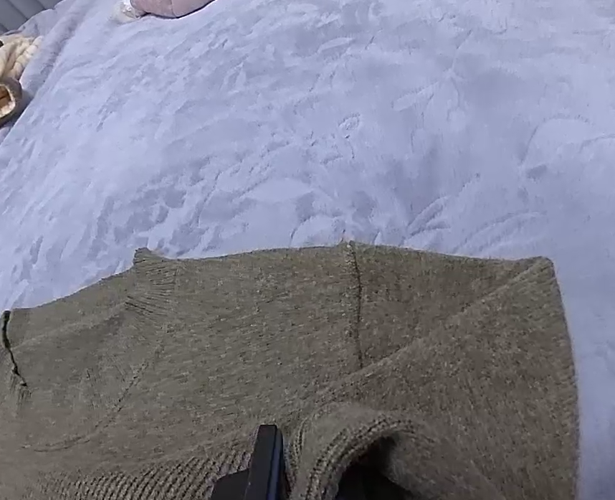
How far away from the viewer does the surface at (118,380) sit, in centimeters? The surface at (118,380) is at a depth of 17.1 cm.
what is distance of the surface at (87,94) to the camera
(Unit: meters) The surface at (87,94) lies at roughly 0.394 m from the camera.
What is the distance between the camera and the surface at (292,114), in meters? Relative to the camera, the surface at (292,114) sits at a depth of 0.217 m.
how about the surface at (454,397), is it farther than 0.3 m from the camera No
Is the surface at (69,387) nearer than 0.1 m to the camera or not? No
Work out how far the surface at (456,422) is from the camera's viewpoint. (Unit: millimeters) The depth of the surface at (456,422) is 106 mm.
